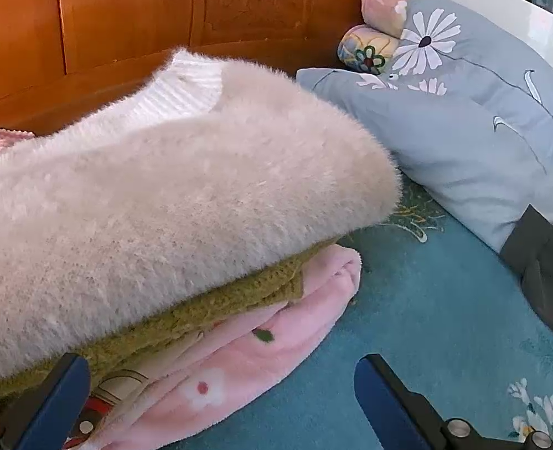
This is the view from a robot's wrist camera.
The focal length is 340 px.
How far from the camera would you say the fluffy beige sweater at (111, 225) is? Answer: roughly 10.8 cm
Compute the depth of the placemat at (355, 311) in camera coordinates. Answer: not visible
